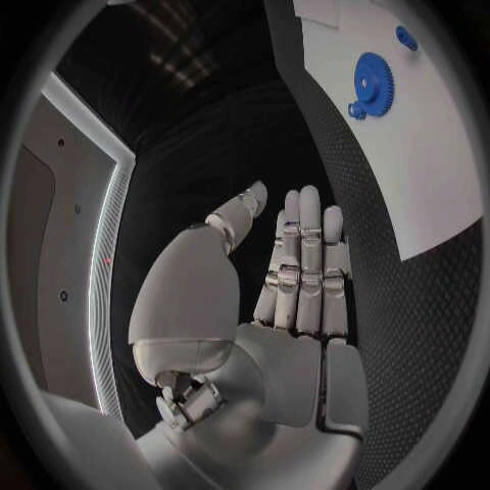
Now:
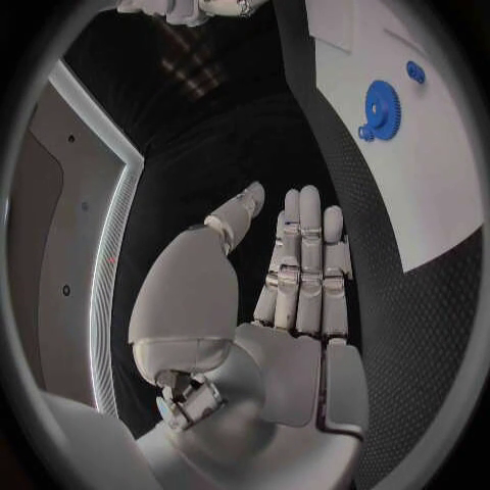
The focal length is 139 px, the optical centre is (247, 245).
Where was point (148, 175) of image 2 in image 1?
[140, 172]
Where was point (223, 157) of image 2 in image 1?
[214, 149]
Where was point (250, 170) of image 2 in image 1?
[243, 162]
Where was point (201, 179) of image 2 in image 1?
[193, 172]
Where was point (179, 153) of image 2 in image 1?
[170, 148]
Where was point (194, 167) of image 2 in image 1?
[185, 161]
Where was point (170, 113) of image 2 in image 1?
[160, 108]
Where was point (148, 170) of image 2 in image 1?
[139, 167]
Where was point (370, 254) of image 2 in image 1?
[365, 243]
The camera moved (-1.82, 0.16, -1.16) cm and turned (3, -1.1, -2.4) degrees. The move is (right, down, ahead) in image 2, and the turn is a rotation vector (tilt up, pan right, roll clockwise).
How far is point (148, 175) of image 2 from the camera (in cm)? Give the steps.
Match in image 1: (140, 172)
Lens distortion: too large to triangulate
Depth ≈ 126.2 cm
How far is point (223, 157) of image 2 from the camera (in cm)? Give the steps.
Match in image 1: (214, 149)
Lens distortion: too large to triangulate
Depth ≈ 92.3 cm
